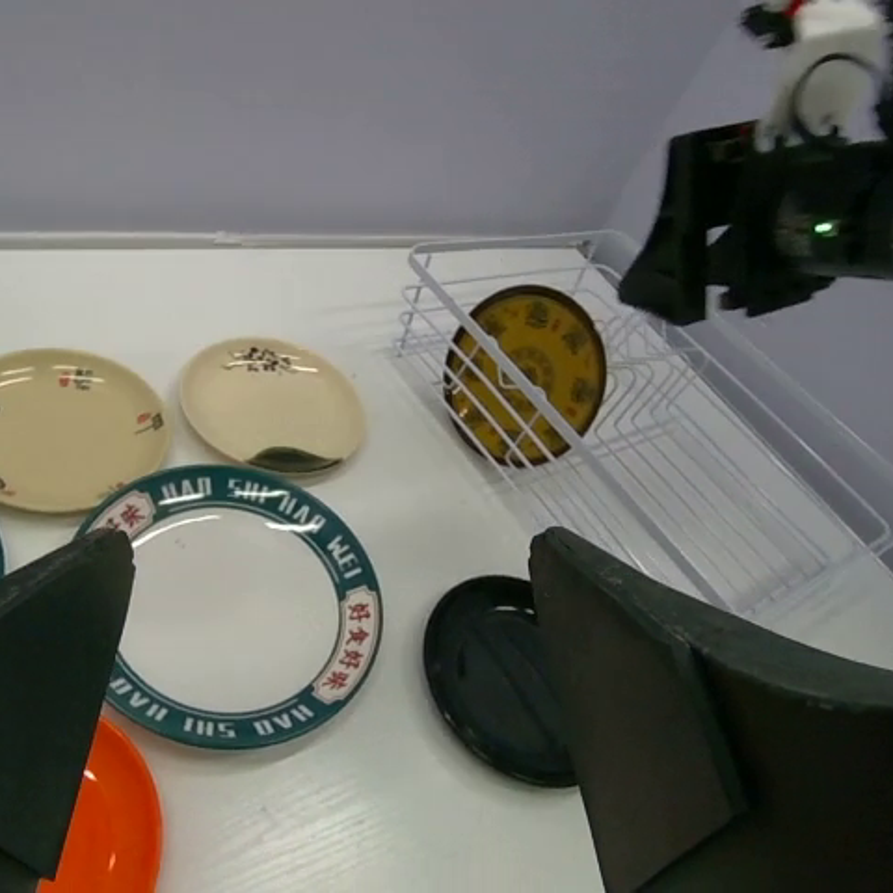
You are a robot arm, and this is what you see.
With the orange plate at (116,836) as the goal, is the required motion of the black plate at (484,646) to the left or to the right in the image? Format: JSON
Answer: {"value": "left"}
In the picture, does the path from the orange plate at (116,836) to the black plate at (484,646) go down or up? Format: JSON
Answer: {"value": "up"}
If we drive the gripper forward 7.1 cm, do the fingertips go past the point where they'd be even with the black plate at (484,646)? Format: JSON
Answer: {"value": false}
